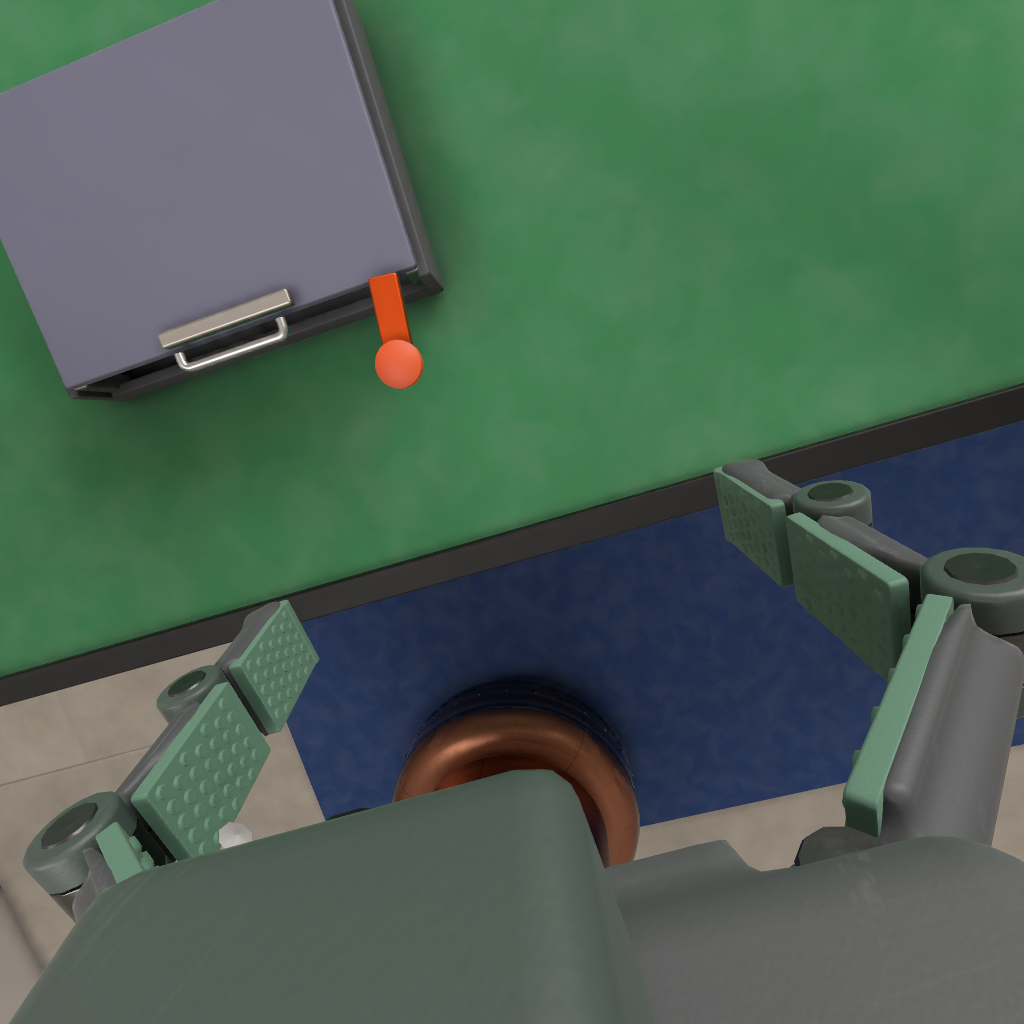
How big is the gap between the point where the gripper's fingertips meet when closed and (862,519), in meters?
0.097

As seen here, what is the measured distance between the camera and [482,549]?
0.404 metres

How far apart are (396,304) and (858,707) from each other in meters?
1.331

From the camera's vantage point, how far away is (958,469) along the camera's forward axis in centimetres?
109.2

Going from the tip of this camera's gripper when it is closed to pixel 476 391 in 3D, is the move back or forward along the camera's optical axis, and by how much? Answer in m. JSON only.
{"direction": "forward", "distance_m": 0.220}

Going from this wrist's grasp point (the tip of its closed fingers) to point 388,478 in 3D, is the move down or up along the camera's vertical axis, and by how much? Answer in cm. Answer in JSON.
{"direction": "up", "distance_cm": 4.3}

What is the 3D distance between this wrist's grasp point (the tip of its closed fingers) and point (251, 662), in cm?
7.6

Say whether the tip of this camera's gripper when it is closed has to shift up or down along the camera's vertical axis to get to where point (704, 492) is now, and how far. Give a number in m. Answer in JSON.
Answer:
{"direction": "up", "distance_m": 0.032}

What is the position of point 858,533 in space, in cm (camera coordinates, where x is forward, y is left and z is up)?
(11.0, -7.1, -0.4)

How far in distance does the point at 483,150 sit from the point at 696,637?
1066 millimetres

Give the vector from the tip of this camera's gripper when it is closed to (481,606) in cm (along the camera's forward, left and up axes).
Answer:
(103.9, 6.7, -19.5)

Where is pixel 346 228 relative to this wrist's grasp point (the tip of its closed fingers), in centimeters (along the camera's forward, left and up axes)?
(15.4, 9.8, 18.9)

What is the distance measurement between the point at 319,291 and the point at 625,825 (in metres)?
1.105

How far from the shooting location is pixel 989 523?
1.106m

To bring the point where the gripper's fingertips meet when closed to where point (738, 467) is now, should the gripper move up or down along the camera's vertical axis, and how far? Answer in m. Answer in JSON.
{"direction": "up", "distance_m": 0.031}

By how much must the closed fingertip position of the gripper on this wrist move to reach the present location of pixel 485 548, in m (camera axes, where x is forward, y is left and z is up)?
(0.232, 0.018, -0.009)

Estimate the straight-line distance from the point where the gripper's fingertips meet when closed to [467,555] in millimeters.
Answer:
236

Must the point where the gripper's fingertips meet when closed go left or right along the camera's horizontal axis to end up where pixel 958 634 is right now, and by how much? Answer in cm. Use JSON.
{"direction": "right", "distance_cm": 6.8}

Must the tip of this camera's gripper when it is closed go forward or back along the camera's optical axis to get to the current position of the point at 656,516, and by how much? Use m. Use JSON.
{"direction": "forward", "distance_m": 0.219}

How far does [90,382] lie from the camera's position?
35.6 centimetres
